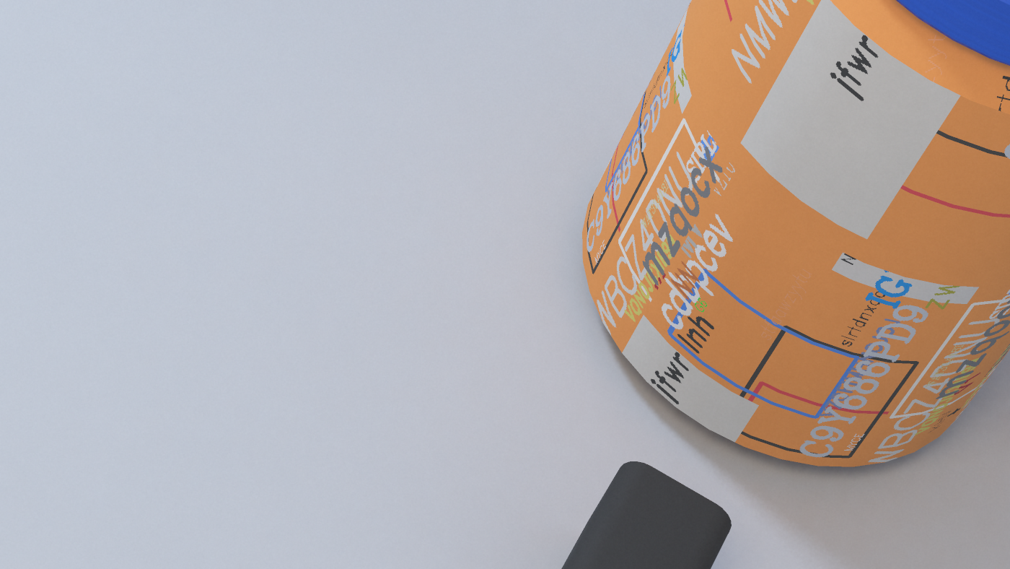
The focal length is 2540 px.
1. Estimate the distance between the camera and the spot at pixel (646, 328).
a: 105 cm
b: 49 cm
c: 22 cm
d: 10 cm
b: 49 cm
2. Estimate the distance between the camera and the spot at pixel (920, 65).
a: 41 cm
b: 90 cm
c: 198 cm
a: 41 cm
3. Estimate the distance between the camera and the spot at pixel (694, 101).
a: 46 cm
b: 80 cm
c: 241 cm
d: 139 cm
a: 46 cm
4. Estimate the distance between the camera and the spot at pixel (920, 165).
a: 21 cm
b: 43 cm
b: 43 cm
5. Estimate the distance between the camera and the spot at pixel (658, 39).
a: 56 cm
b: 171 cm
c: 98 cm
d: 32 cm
a: 56 cm
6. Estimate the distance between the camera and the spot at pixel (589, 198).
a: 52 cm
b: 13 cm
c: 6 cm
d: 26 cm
a: 52 cm
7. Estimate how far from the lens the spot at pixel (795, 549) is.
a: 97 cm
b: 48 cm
b: 48 cm
